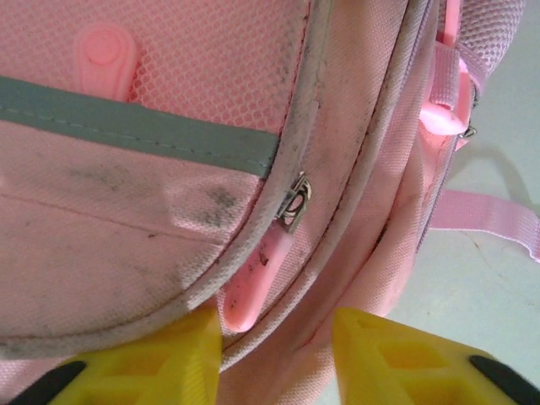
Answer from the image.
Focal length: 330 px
Centering the tool tip on the strap near (489, 220) calls for a sideways translation of 13 cm right.
Compared with the jaws, the grey strip near (126, 126) is off to the left.
In the gripper's forward direction, the gap from the tips to the strap near (489, 220) measures 11 cm.
Looking through the camera, the grey strip near (126, 126) is about 7 cm away.
